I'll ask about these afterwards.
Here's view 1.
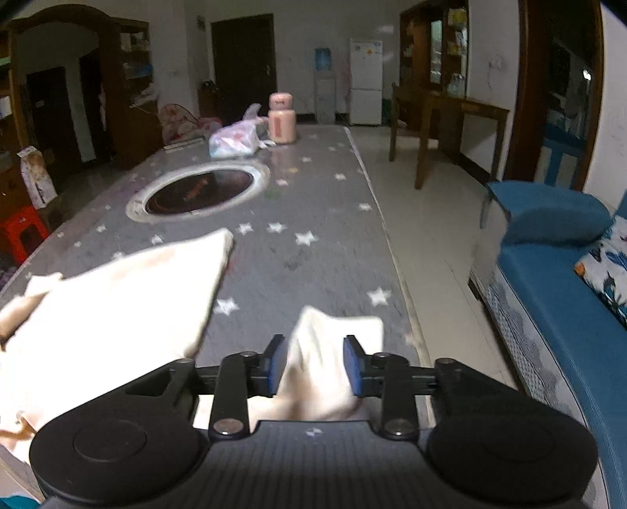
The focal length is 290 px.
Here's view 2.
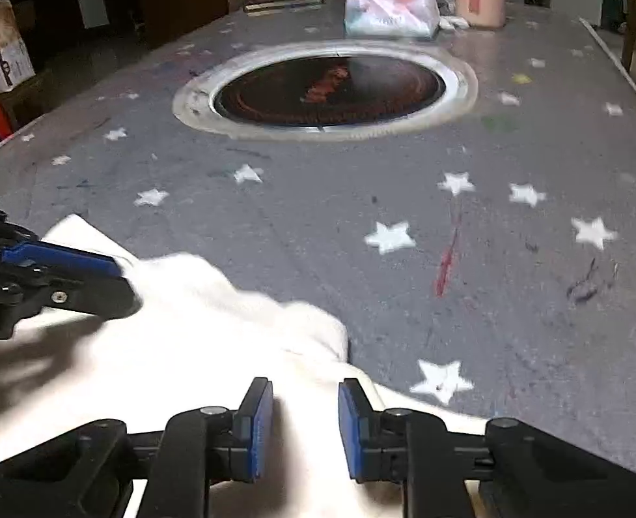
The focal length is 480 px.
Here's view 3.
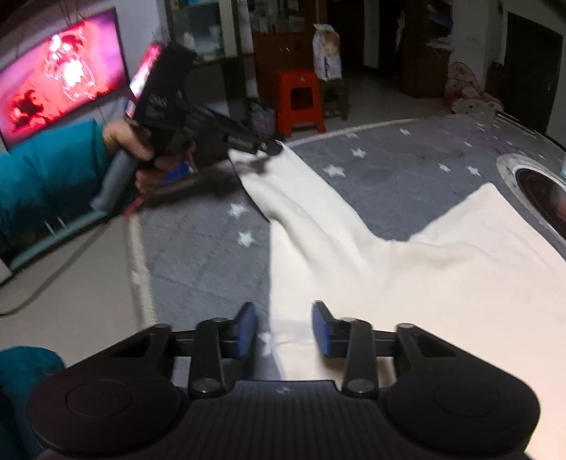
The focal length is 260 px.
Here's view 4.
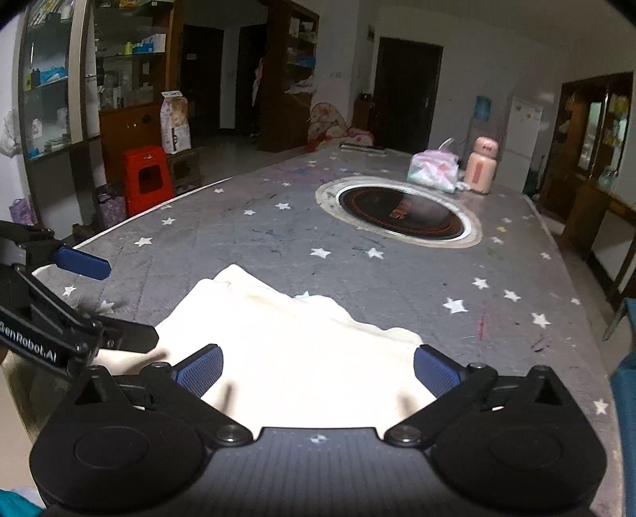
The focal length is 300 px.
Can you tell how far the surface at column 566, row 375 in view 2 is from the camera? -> The surface at column 566, row 375 in view 2 is at a depth of 18.4 cm.
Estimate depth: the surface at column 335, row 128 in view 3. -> From the look of it, the surface at column 335, row 128 in view 3 is 203.2 cm from the camera.
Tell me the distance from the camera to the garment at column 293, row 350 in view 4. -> The photo places the garment at column 293, row 350 in view 4 at a depth of 20.2 cm.
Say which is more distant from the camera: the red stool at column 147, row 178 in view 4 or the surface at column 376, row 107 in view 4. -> Of the two, the red stool at column 147, row 178 in view 4 and the surface at column 376, row 107 in view 4, the farther is the surface at column 376, row 107 in view 4.
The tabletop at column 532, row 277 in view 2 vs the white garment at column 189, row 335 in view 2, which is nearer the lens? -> Checking the tabletop at column 532, row 277 in view 2 against the white garment at column 189, row 335 in view 2, the one with less depth is the white garment.
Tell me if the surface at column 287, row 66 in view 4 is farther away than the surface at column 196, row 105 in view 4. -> no
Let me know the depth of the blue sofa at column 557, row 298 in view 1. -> Measured from the camera, the blue sofa at column 557, row 298 in view 1 is 68.7 cm away.
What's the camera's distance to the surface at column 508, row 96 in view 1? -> The surface at column 508, row 96 in view 1 appears at a camera distance of 161.2 cm.
